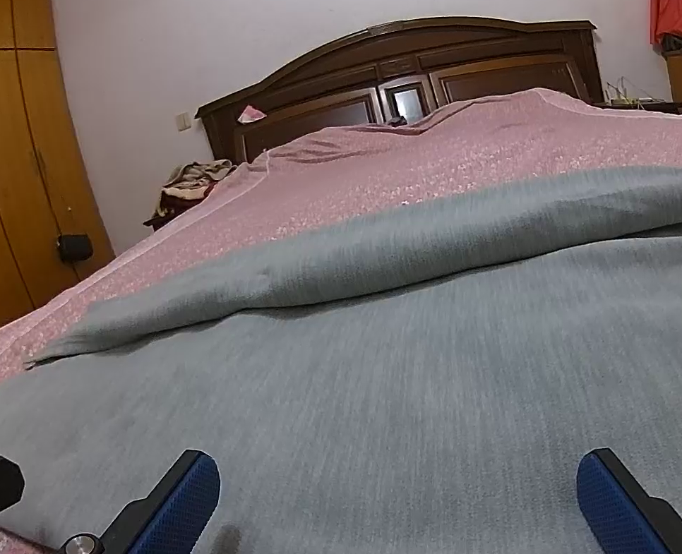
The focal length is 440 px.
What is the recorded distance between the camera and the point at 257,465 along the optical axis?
0.149m

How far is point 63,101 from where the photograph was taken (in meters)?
2.618

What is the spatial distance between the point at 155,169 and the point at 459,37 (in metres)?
2.100

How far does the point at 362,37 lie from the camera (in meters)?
2.258

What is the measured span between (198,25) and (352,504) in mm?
3024

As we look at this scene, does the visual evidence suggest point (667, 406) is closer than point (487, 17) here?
Yes

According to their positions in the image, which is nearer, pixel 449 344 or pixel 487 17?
pixel 449 344

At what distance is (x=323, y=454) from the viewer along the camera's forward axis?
147 millimetres

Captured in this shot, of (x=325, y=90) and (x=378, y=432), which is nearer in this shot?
(x=378, y=432)

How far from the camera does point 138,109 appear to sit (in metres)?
2.631

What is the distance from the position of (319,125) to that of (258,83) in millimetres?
485

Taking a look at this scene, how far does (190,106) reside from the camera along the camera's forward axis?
258.7 cm

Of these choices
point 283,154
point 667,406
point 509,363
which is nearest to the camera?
point 667,406

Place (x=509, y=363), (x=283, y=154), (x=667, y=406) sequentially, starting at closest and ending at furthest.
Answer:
(x=667, y=406), (x=509, y=363), (x=283, y=154)

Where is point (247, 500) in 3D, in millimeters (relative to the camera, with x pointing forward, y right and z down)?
(134, -35, 76)

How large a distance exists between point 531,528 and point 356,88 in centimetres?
255.3

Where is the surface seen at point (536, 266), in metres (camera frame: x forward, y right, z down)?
(0.227, 0.109, -0.008)

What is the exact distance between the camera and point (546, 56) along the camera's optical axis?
2.084m

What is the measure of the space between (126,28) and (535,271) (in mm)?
3304

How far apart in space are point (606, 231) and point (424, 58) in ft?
7.834

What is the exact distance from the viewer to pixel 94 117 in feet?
8.795

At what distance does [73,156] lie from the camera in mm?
2710

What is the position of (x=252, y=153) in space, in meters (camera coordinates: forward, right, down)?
(2.534, -0.546, -0.751)
